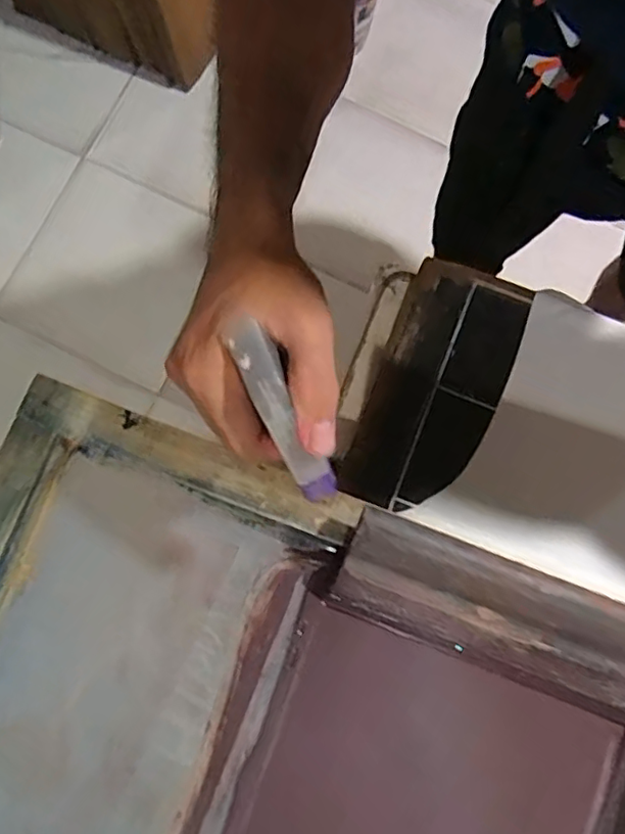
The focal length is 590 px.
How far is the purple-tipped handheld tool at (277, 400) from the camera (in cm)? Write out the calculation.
Edge pixels: (239, 319), (321, 500)
Physical size parallel to the image plane ≈ 9.4 cm
Apparent size = sqrt((321 - 239)^2 + (500 - 319)^2) = 199 px
Distance = focal length * physical size / apparent size = 590 * 9.4 / 199 = 27.9 cm
